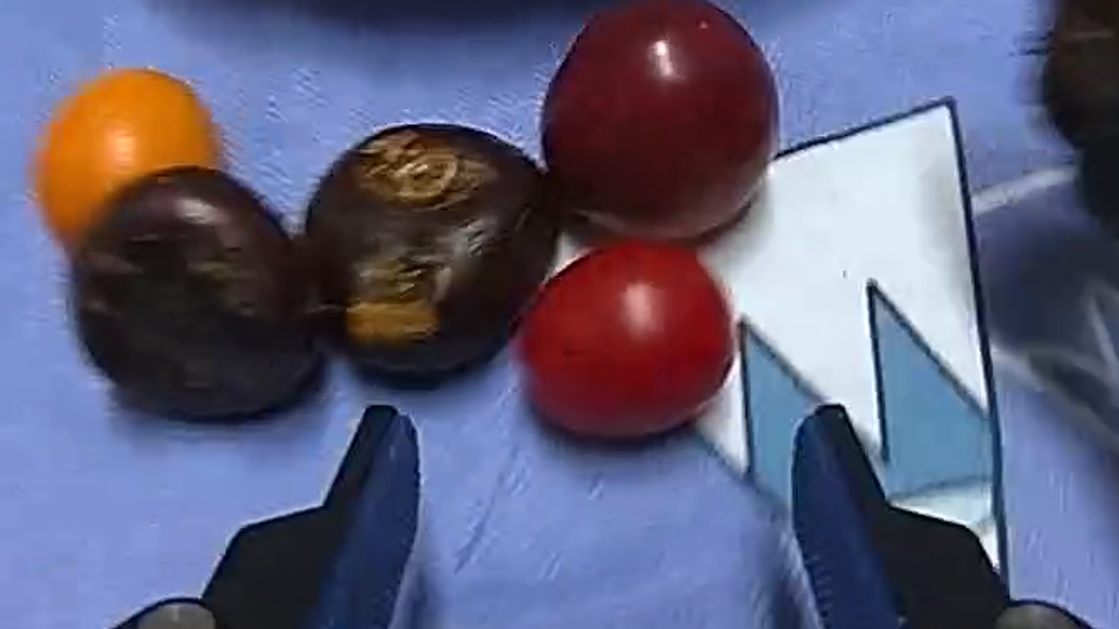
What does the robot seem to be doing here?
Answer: Reaching to pick up small round items
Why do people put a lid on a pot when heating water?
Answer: A lid traps heat and steam, so the water boils faster.
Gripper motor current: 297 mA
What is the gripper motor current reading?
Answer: 297 mA
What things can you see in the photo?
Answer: There are several round, fruit-like items in orange, red and dark brown, a white and blue shape with dark outlines, a blue surface, and two gripper fingers.
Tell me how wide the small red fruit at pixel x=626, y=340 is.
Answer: 31 mm.
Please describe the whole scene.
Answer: A gripper with two dark fingers points toward a cluster of shiny round items on a blue surface. Some of the items are red, one is orange, and others are dark brown with tan marks. A white and blue shape with dark outlines lies on the right, and dark blurry objects show at the top and right edges.
